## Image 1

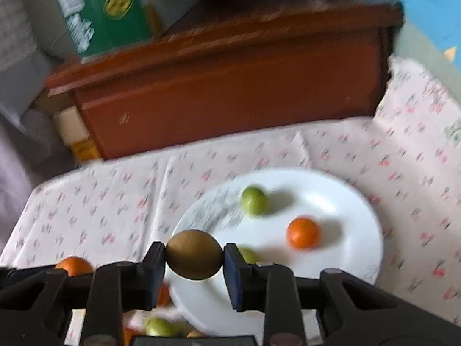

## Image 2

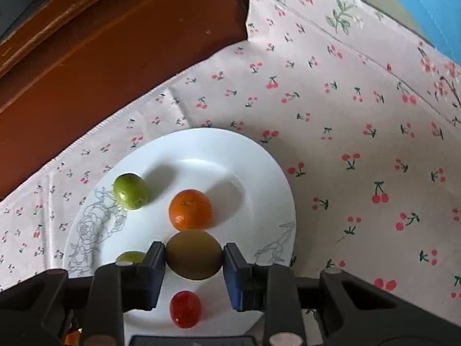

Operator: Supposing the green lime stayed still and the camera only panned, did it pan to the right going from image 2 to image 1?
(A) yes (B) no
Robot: B
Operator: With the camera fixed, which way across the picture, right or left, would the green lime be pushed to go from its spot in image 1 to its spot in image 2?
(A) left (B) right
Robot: A
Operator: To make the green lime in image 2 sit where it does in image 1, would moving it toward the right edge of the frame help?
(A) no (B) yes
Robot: B
